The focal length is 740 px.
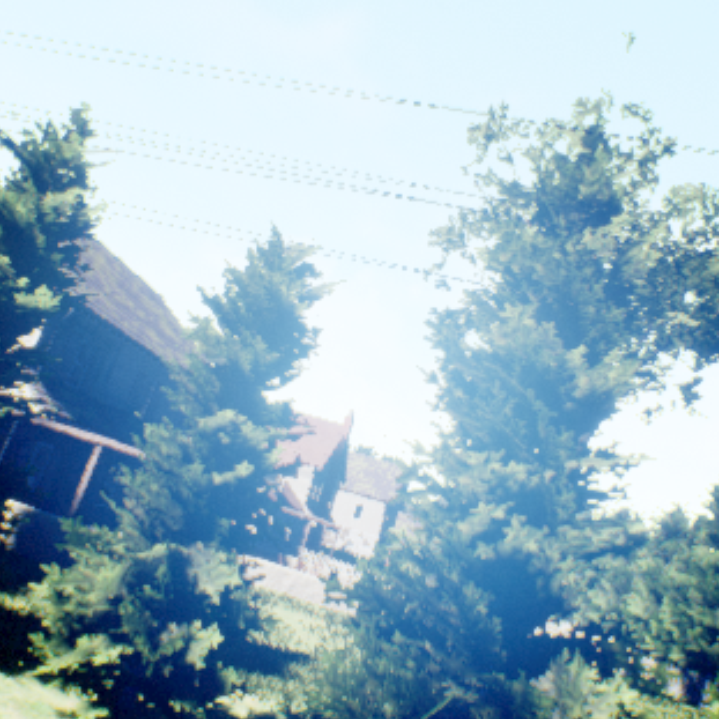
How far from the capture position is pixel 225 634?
1246 centimetres

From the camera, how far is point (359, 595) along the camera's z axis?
12.3 m

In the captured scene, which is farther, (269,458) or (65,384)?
(65,384)

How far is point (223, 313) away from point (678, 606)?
4834 centimetres

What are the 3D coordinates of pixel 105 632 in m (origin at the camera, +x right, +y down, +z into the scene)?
(-4.02, 4.26, 12.20)

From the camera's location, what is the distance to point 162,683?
12.4m

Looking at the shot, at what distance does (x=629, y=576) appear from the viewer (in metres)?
67.5

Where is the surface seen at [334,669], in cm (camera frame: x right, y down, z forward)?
(-42, 504, 1270)

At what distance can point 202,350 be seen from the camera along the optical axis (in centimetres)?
1383

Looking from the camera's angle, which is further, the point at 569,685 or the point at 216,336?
the point at 216,336

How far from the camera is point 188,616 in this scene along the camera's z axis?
500 inches

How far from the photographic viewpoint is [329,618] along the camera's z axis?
25623 mm

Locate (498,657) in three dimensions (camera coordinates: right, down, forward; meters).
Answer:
(2.07, 4.40, 11.48)

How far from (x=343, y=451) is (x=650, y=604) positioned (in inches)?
1034

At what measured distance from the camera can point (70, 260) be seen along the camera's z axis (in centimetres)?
1637

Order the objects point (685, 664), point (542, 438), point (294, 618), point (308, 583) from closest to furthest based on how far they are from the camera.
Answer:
point (542, 438) < point (294, 618) < point (308, 583) < point (685, 664)

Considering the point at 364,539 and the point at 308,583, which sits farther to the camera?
the point at 364,539

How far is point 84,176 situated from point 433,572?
10910 millimetres

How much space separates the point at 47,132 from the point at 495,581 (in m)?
12.9

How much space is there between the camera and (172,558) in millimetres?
12031

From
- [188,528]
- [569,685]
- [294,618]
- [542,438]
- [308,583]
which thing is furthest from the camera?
[308,583]

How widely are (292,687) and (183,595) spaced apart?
6160 mm

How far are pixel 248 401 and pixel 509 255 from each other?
209 inches
